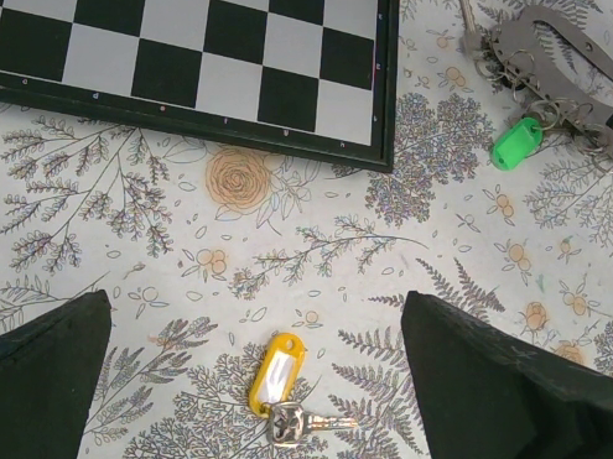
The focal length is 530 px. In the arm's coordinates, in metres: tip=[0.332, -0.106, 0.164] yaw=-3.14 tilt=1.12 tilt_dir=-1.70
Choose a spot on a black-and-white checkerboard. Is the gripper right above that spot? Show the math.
Black-and-white checkerboard: pixel (223, 29)
Going straight down, the gripper lands at: (183, 333)
Offset right in the picture: about 0.013 m
Offset up in the picture: about 0.173 m
Picture right, in the arm's axes = (cos(yaw), sin(yaw)) = (cos(-3.14), sin(-3.14)) = (-1.000, -0.002)
Picture up, in the arm's axes = (-sin(yaw), cos(yaw)) = (0.002, -1.000)
Move = offset right * picture right + offset up * picture up = 0.013 * (-1.000, -0.002) + 0.173 * (0.002, -1.000) = (-0.013, -0.173) m
New position = tip + move = (0.332, -0.106) + (-0.013, -0.173) = (0.319, -0.279) m
Distance to move = sqrt((-0.013)^2 + (-0.173)^2) = 0.173 m
Lined up (within 0.02 m)? 0.173 >= 0.02, so no
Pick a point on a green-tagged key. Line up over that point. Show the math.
Green-tagged key: pixel (521, 140)
Going straight down, the gripper lands at: (183, 333)
Offset right in the picture: about 0.230 m
Offset up in the picture: about 0.138 m
Picture right, in the arm's axes = (cos(yaw), sin(yaw)) = (cos(-3.14), sin(-3.14)) = (-1.000, -0.002)
Picture up, in the arm's axes = (-sin(yaw), cos(yaw)) = (0.002, -1.000)
Move = offset right * picture right + offset up * picture up = 0.230 * (-1.000, -0.002) + 0.138 * (0.002, -1.000) = (-0.230, -0.138) m
New position = tip + move = (0.332, -0.106) + (-0.230, -0.138) = (0.102, -0.244) m
Distance to move = sqrt((-0.230)^2 + (-0.138)^2) = 0.268 m
Lined up before moving (within 0.02 m)? 0.268 >= 0.02, so no
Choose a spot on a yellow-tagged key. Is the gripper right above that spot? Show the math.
Yellow-tagged key: pixel (281, 366)
Going straight down, the gripper lands at: (183, 333)
Offset right in the picture: about 0.055 m
Offset up in the picture: about -0.018 m
Picture right, in the arm's axes = (cos(yaw), sin(yaw)) = (cos(-3.14), sin(-3.14)) = (-1.000, -0.002)
Picture up, in the arm's axes = (-sin(yaw), cos(yaw)) = (0.002, -1.000)
Move = offset right * picture right + offset up * picture up = 0.055 * (-1.000, -0.002) + (-0.018) * (0.002, -1.000) = (-0.055, 0.018) m
New position = tip + move = (0.332, -0.106) + (-0.055, 0.018) = (0.277, -0.088) m
Distance to move = sqrt((-0.055)^2 + 0.018^2) = 0.058 m
Lined up (within 0.02 m)? 0.058 >= 0.02, so no
